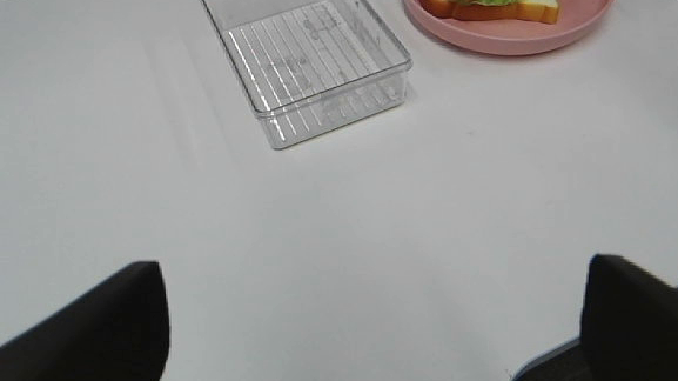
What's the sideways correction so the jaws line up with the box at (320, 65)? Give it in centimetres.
left 4.4cm
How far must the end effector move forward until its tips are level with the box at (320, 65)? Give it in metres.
about 0.429m
